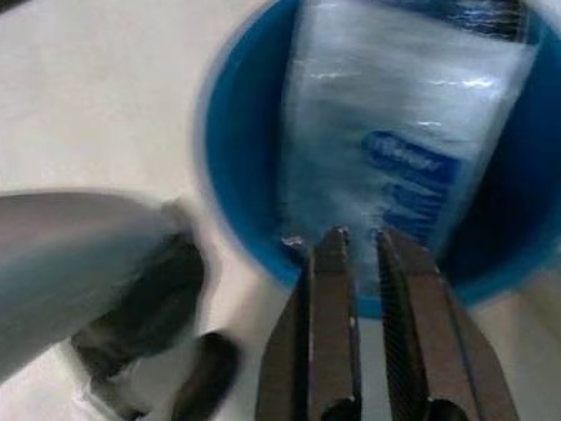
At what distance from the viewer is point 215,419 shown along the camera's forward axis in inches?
23.41

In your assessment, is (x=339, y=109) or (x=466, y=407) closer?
(x=466, y=407)

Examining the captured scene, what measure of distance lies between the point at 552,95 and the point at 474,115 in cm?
6.3

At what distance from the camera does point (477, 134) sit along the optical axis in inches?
16.02

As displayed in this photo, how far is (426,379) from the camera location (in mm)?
69

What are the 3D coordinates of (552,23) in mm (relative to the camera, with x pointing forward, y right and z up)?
(357, 204, 140)

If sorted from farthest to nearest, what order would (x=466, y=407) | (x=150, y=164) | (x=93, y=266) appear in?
(x=150, y=164)
(x=93, y=266)
(x=466, y=407)

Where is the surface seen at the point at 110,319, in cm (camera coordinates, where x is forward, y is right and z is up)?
(30.6, -9.7, -6.2)

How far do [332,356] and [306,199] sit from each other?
44.8cm

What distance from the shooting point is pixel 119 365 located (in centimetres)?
35.2

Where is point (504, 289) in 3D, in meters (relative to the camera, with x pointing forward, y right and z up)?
(0.297, 0.134, -0.047)

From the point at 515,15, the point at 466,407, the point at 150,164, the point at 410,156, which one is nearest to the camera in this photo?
the point at 466,407

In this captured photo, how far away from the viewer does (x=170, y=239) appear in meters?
0.32

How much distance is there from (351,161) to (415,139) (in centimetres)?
6.7

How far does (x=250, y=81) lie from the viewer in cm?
40.1

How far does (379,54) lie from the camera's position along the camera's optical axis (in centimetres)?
41.8

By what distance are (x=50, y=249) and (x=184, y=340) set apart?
15.0 centimetres

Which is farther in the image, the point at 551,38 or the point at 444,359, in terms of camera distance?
the point at 551,38

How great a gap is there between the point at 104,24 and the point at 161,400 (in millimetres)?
650

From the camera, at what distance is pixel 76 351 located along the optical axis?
350mm

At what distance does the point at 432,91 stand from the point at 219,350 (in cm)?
37.2

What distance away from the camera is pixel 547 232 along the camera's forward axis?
0.34m

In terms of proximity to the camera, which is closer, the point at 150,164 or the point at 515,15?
the point at 515,15
